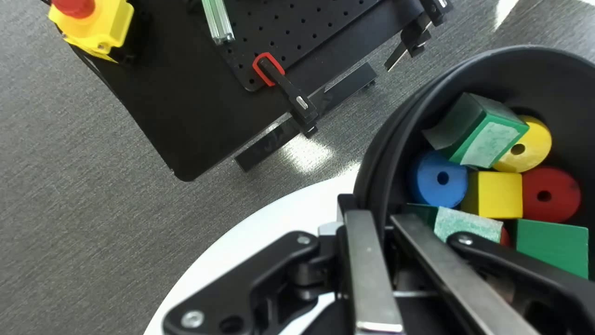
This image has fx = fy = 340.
[request] Counting objects from the left edge of the photo, would the red disc seen at column 550, row 187 be counted before the blue disc seen at column 437, row 175? Return JSON.
[reply] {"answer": "no"}
[request] If the red disc seen at column 550, row 187 stays put and the blue disc seen at column 437, row 175 is nudged so they separate, which way is the blue disc seen at column 437, row 175 nudged, left or right, as the camera sees it? Return JSON.
[reply] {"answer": "left"}
